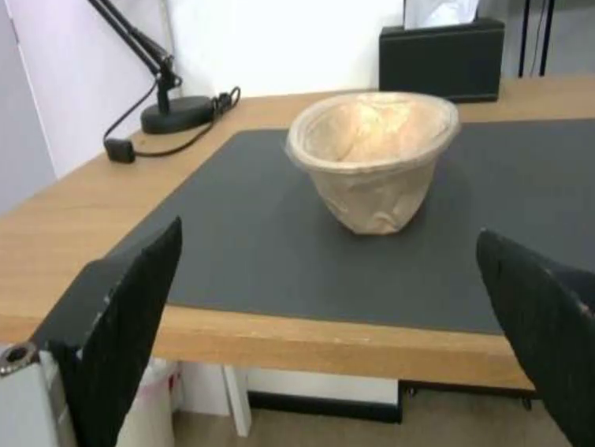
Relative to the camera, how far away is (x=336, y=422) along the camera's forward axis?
120.7cm

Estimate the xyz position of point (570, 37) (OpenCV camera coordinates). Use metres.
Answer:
(1.778, -0.909, 2.497)

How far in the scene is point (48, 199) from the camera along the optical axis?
1.711 feet

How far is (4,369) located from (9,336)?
33.6 cm

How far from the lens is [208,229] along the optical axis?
0.396m

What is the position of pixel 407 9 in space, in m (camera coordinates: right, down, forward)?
(0.190, -0.277, 0.671)

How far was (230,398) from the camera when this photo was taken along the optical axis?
1196 millimetres

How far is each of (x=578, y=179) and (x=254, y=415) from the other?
1.099m

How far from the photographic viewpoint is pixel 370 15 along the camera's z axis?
2.593 ft

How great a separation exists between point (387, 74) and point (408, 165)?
425 millimetres

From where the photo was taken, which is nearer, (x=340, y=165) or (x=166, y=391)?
(x=340, y=165)

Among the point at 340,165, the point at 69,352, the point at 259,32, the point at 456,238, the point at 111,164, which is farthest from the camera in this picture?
the point at 259,32

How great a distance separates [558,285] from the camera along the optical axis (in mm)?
88

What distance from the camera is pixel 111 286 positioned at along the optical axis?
8.9 cm

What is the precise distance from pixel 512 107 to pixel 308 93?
414 mm

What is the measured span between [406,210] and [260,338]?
14.7 centimetres

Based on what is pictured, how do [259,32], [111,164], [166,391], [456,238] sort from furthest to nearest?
[166,391] → [259,32] → [111,164] → [456,238]

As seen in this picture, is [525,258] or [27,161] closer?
[525,258]

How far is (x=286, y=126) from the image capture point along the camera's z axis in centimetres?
65.7

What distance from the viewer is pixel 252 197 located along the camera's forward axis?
1.460ft

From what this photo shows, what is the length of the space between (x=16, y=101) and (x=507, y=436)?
1496 millimetres

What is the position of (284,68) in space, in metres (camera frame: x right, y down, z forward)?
(-0.027, -0.257, 0.856)

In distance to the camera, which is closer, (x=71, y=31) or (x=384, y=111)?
(x=384, y=111)
